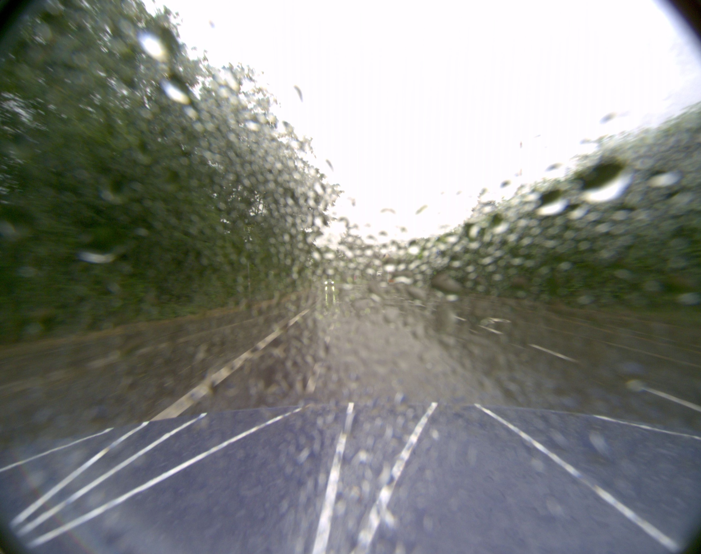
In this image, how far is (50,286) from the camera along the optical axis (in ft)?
18.3

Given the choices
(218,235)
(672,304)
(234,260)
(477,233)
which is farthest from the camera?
(477,233)

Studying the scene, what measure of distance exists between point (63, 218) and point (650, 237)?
15030mm

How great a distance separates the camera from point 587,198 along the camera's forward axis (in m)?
7.35

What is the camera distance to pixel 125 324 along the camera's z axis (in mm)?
7155

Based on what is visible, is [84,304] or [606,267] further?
[606,267]

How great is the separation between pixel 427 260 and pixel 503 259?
34.9 ft

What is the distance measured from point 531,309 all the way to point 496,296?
3.63 meters

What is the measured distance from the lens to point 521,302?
11187mm

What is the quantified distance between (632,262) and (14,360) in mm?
13958

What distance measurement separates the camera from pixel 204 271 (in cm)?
1013

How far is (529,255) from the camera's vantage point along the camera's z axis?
1026 centimetres

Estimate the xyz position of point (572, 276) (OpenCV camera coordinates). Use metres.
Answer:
(7.65, -0.12, 8.55)

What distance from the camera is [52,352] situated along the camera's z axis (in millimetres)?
5226

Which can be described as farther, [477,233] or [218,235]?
[477,233]

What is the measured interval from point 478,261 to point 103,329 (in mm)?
16466

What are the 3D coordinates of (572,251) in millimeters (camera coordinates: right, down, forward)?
(7370, -952, 8235)

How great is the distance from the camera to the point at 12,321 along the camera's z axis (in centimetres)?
490

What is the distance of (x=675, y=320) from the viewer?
5.66 meters

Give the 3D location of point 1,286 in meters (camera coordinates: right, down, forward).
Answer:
(-6.82, 0.14, 4.79)

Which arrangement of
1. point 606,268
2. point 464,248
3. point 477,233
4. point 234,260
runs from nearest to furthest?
point 606,268 → point 234,260 → point 477,233 → point 464,248

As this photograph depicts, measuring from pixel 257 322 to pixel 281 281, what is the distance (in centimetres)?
1013

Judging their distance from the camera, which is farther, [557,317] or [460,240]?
[460,240]
